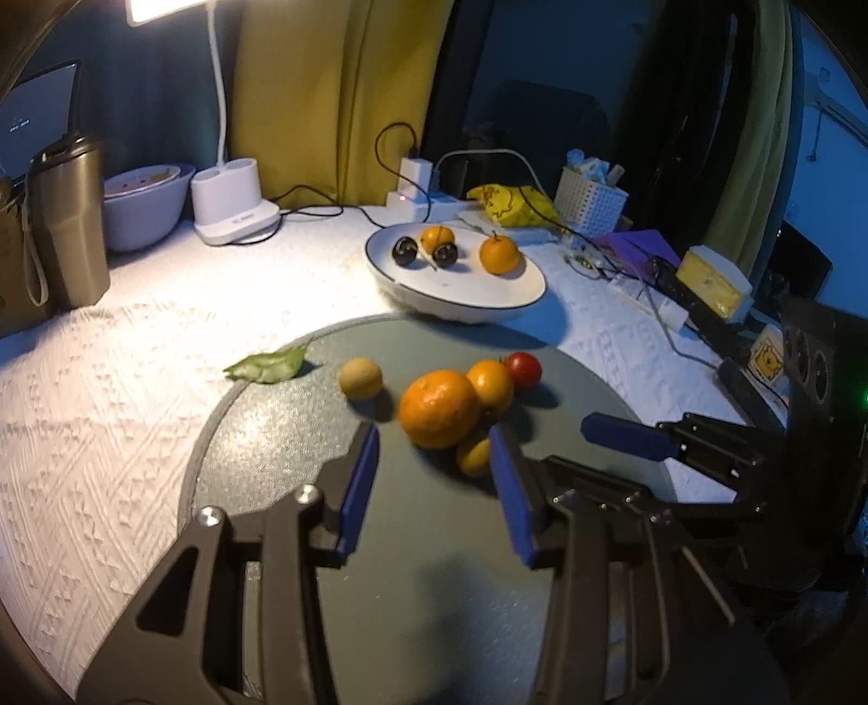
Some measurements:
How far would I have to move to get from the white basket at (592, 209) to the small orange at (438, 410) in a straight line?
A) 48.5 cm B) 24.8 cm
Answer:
A
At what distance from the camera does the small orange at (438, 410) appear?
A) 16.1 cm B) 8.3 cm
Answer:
A
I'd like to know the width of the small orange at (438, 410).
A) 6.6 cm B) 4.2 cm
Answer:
B
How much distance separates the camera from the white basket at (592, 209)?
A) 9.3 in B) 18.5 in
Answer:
B
